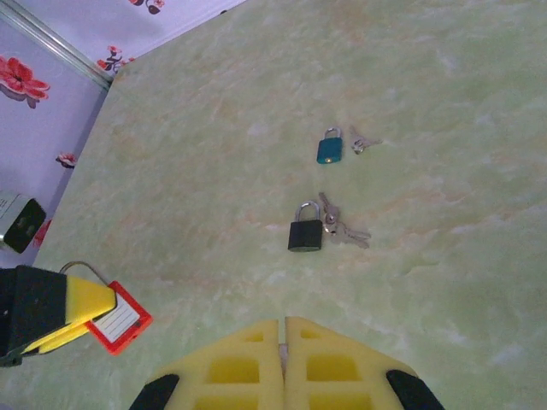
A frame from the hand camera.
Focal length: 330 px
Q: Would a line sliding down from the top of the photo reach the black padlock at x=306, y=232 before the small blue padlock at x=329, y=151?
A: no
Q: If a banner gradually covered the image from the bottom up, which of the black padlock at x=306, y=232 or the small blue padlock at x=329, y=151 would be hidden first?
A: the black padlock
